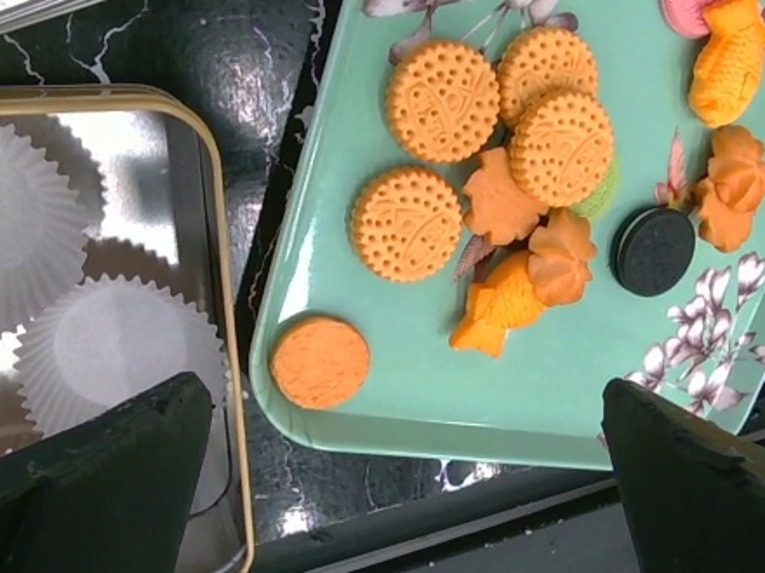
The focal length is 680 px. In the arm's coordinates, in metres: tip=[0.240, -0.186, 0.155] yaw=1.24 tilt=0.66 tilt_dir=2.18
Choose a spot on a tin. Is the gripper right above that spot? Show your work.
Tin: at (230, 327)
Going straight down, the gripper lands at: (273, 243)
Offset right in the image ~ -0.024 m
Offset up in the image ~ -0.016 m
Image right, in the arm's axes = (cos(yaw), sin(yaw)) = (cos(1.24), sin(1.24)) = (0.325, 0.946)
Image up, in the arm's axes = (-sin(yaw), cos(yaw)) = (-0.946, 0.325)
Move = offset right * image right + offset up * image up = -0.024 * (0.325, 0.946) + (-0.016) * (-0.946, 0.325) = (0.007, -0.028) m
New position = tip + move = (0.240, -0.186) + (0.007, -0.028) = (0.247, -0.214) m
Length of the move = sqrt(0.007**2 + (-0.028)**2) = 0.029 m
Lined up (within 0.02 m)? 0.029 >= 0.02, so no
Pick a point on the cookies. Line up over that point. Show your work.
Cookies: at (442, 101)
Going straight down, the gripper lands at: (273, 243)
Offset right in the image ~ 0.070 m
Offset up in the image ~ 0.052 m
Image right, in the arm's axes = (cos(yaw), sin(yaw)) = (cos(1.24), sin(1.24)) = (0.325, 0.946)
Image up, in the arm's axes = (-sin(yaw), cos(yaw)) = (-0.946, 0.325)
Move = offset right * image right + offset up * image up = 0.070 * (0.325, 0.946) + 0.052 * (-0.946, 0.325) = (-0.026, 0.083) m
New position = tip + move = (0.240, -0.186) + (-0.026, 0.083) = (0.214, -0.103) m
Length of the move = sqrt((-0.026)**2 + 0.083**2) = 0.087 m
Lined up to begin with (within 0.02 m)? 0.087 >= 0.02, so no
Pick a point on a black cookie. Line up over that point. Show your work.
Black cookie: at (654, 250)
Going straight down, the gripper lands at: (273, 243)
Offset right in the image ~ 0.188 m
Offset up in the image ~ -0.022 m
Image right, in the arm's axes = (cos(yaw), sin(yaw)) = (cos(1.24), sin(1.24)) = (0.325, 0.946)
Image up, in the arm's axes = (-sin(yaw), cos(yaw)) = (-0.946, 0.325)
Move = offset right * image right + offset up * image up = 0.188 * (0.325, 0.946) + (-0.022) * (-0.946, 0.325) = (0.082, 0.171) m
New position = tip + move = (0.240, -0.186) + (0.082, 0.171) = (0.322, -0.015) m
Length of the move = sqrt(0.082**2 + 0.171**2) = 0.190 m
Lined up to begin with (within 0.02 m)? 0.190 >= 0.02, so no
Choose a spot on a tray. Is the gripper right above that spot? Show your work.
Tray: at (572, 370)
Going straight down, the gripper lands at: (273, 243)
Offset right in the image ~ 0.157 m
Offset up in the image ~ -0.089 m
Image right, in the arm's axes = (cos(yaw), sin(yaw)) = (cos(1.24), sin(1.24)) = (0.325, 0.946)
Image up, in the arm's axes = (-sin(yaw), cos(yaw)) = (-0.946, 0.325)
Move = offset right * image right + offset up * image up = 0.157 * (0.325, 0.946) + (-0.089) * (-0.946, 0.325) = (0.135, 0.120) m
New position = tip + move = (0.240, -0.186) + (0.135, 0.120) = (0.375, -0.066) m
Length of the move = sqrt(0.135**2 + 0.120**2) = 0.181 m
Lined up (within 0.02 m)? 0.181 >= 0.02, so no
